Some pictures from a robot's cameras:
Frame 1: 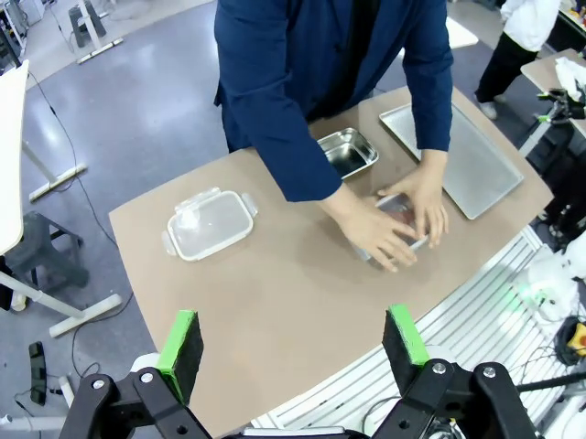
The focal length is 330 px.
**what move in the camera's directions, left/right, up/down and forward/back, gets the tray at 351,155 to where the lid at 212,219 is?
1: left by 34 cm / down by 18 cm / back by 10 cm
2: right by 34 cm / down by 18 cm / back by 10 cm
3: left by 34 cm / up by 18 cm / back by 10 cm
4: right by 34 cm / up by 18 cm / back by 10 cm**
1

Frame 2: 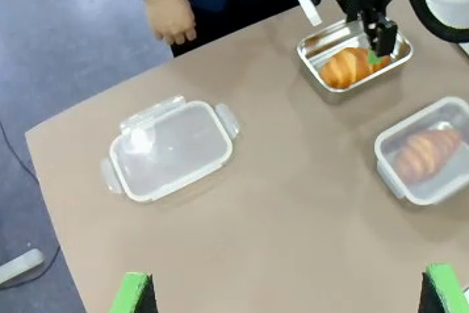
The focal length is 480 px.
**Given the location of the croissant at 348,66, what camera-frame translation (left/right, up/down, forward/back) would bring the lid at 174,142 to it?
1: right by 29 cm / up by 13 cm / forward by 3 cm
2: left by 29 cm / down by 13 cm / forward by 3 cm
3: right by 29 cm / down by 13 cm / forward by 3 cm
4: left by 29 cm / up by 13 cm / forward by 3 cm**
1

